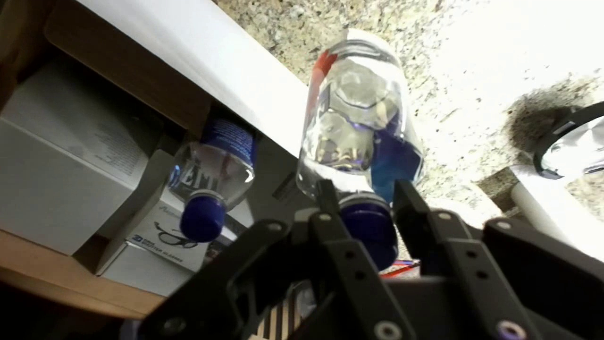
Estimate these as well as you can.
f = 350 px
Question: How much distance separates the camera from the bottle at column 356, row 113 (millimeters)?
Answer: 187 millimeters

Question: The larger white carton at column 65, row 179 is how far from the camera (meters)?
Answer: 0.360 meters

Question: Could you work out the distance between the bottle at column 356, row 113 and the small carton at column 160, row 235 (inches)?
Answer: 12.9 inches

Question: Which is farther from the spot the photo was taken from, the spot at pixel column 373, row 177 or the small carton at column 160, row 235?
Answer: the small carton at column 160, row 235

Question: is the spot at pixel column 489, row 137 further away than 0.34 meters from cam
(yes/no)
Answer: yes

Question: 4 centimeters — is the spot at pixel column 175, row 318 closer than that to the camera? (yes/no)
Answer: no

